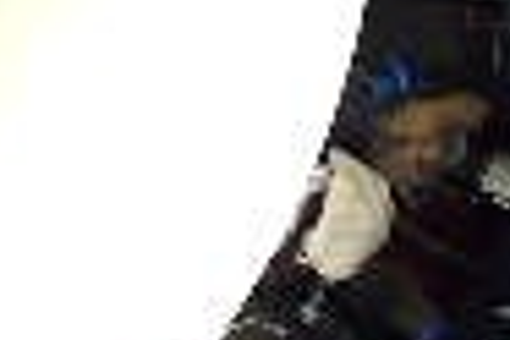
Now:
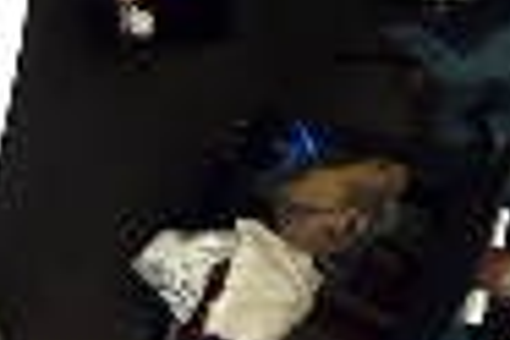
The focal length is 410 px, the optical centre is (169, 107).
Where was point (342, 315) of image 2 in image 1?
[411, 247]
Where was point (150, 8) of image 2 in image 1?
out of view
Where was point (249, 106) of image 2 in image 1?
hidden
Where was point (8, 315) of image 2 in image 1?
hidden
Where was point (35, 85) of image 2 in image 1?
hidden
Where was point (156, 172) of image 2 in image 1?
hidden
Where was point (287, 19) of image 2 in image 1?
out of view
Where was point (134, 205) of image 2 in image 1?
hidden
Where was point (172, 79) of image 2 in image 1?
hidden
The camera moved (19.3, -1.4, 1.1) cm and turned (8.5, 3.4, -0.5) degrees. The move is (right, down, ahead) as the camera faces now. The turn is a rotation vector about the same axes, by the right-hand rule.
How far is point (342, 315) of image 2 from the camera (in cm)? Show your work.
In image 1: (411, 247)
Lens distortion: too large to triangulate
Depth by eye ≈ 131.0 cm
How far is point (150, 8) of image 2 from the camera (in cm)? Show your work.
In image 1: out of view, so can't triangulate
Depth by eye ≈ 102.1 cm
